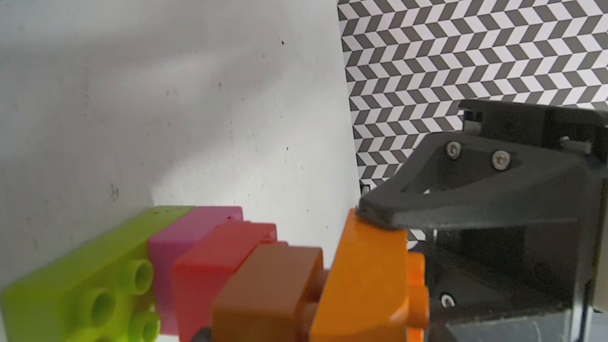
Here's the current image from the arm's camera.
Could you say whether the pink brick at (188, 229) or the orange lego brick at (259, 329) is closer to the end effector tips? -> The orange lego brick
